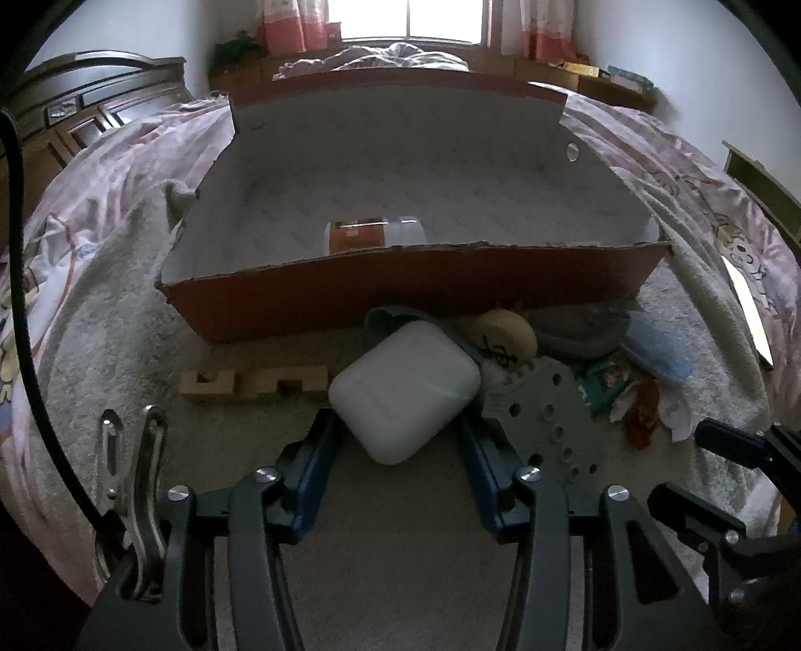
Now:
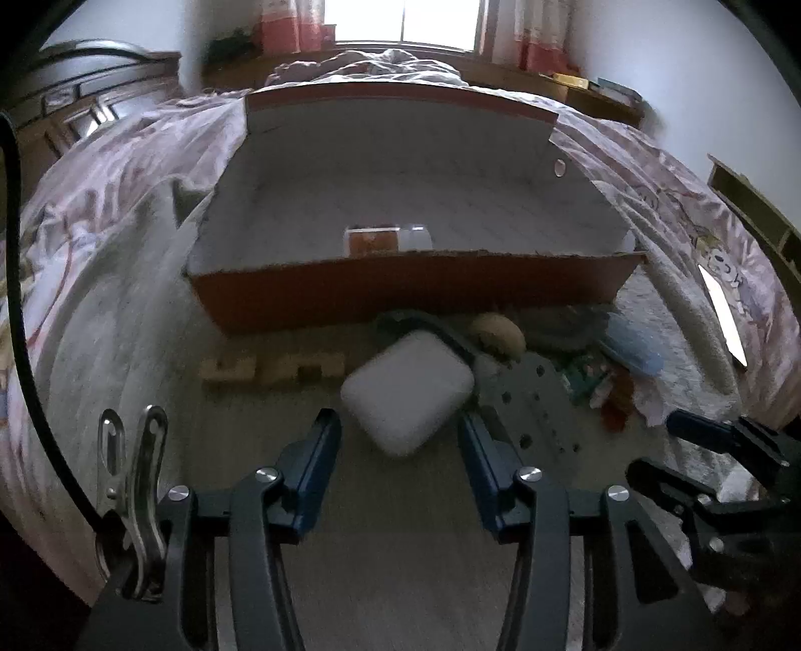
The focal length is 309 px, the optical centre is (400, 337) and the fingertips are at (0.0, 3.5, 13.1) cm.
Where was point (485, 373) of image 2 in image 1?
[491, 379]
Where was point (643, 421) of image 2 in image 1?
[669, 435]
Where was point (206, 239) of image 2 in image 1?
[185, 244]
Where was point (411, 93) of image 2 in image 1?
[406, 78]
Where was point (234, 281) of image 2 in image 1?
[210, 288]
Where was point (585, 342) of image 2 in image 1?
[606, 346]
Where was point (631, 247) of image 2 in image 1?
[655, 236]
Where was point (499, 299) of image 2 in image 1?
[506, 298]
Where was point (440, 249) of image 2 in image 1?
[432, 242]
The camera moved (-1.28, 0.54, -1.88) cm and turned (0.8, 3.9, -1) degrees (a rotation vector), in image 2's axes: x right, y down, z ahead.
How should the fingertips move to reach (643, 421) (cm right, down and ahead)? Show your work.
In image 1: (669, 435)
Lens distortion: too large to triangulate
Estimated depth ≈ 14.8 cm
Right of the camera ≈ 15.7 cm
Down from the camera ≈ 5.4 cm
From the fingertips = (right, down, depth) − fingertips = (15.7, 5.4, 14.8) − (0.0, 3.5, 13.1) = (15.7, 1.9, 1.7) cm
Between the fingers? no
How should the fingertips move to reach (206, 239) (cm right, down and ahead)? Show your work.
In image 1: (185, 244)
Lens distortion: too large to triangulate
Estimated depth ≈ 13.5 cm
Right of the camera ≈ -10.4 cm
Down from the camera ≈ -5.2 cm
From the fingertips = (right, down, depth) − fingertips = (-10.4, -5.2, 13.5) − (0.0, 3.5, 13.1) = (-10.4, -8.7, 0.4) cm
Between the fingers? no
